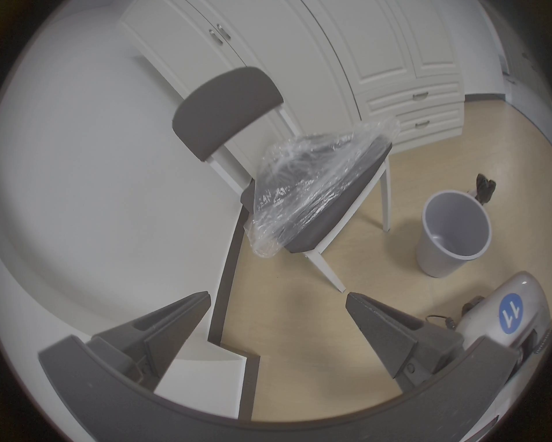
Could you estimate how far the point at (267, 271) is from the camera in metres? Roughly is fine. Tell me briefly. 0.81 m.
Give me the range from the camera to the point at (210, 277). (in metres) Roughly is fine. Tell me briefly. Roughly 0.80 m from the viewpoint.
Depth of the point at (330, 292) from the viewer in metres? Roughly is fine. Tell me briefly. 0.57 m, roughly.
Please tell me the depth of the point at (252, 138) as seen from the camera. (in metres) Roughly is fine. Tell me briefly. I'd say 0.83 m.
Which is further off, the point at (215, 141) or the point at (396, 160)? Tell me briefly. The point at (396, 160) lies farther out.
